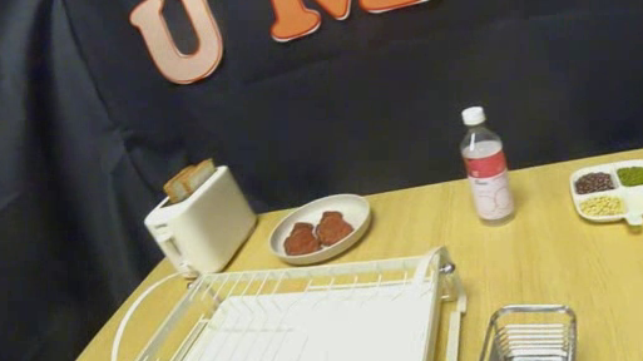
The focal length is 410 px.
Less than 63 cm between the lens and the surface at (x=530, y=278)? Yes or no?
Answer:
yes
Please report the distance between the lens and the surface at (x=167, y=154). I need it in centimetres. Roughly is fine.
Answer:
approx. 110 cm
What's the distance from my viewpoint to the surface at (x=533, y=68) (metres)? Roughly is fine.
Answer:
approx. 0.62 m
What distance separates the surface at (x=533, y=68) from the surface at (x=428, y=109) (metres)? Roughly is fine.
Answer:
approx. 0.22 m
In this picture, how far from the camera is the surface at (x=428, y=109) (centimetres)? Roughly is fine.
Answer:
approx. 74 cm
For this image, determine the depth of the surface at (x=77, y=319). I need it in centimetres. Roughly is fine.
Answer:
approx. 95 cm
